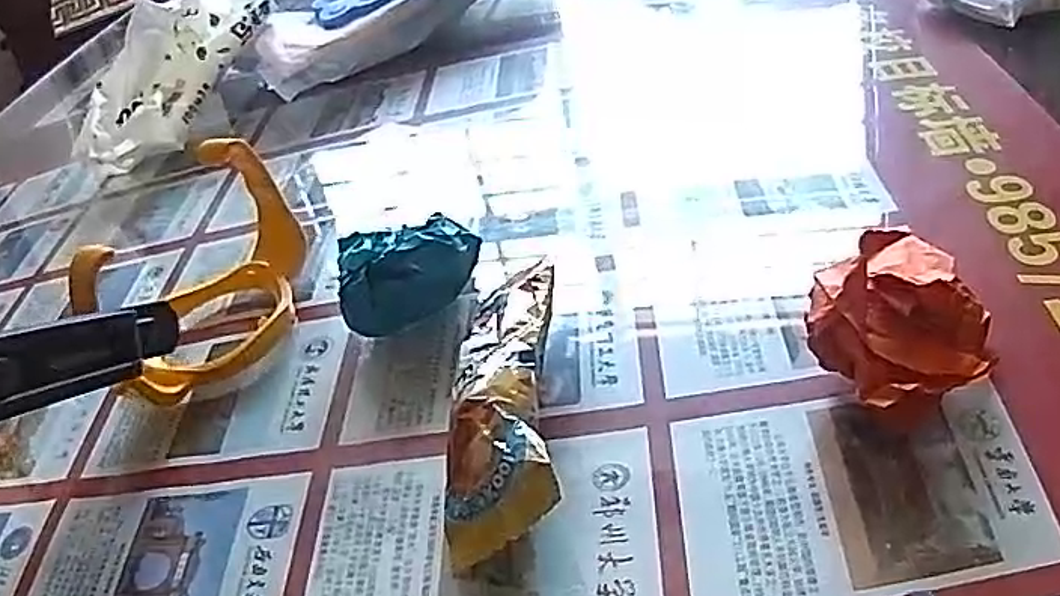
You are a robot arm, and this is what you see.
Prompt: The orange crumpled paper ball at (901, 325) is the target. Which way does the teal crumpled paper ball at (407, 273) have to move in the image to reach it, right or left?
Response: right

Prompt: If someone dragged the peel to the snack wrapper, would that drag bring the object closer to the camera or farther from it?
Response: closer

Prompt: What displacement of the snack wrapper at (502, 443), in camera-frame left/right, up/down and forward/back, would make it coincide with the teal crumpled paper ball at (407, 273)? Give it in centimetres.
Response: left: 3.3 centimetres, up: 4.9 centimetres, forward: 6.9 centimetres

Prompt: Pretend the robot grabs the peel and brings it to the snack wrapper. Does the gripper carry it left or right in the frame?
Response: right

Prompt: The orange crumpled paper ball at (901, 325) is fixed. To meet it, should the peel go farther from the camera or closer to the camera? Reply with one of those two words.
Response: closer

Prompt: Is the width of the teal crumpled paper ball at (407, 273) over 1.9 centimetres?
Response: yes

